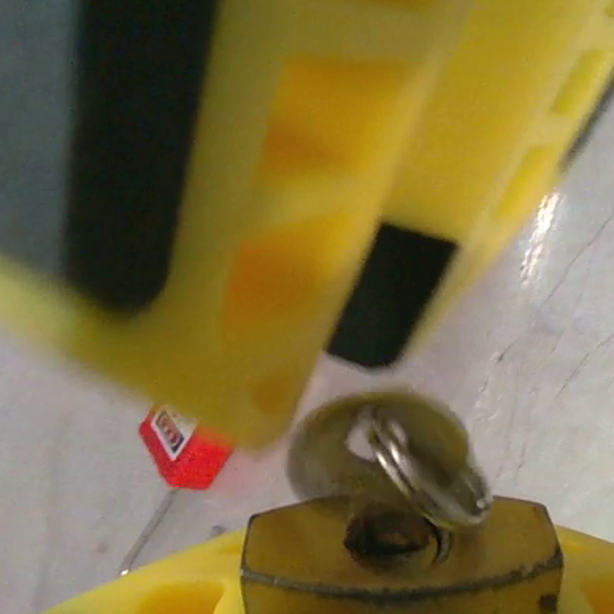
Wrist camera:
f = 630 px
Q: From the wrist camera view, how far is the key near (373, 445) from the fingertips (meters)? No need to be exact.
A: 0.03m
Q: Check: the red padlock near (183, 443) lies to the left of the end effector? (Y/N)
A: Y
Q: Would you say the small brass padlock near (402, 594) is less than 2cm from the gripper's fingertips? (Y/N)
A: N
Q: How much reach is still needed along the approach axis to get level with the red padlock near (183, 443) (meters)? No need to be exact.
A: 0.14m
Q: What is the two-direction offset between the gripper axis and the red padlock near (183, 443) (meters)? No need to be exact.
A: 0.09m left; 0.08m down
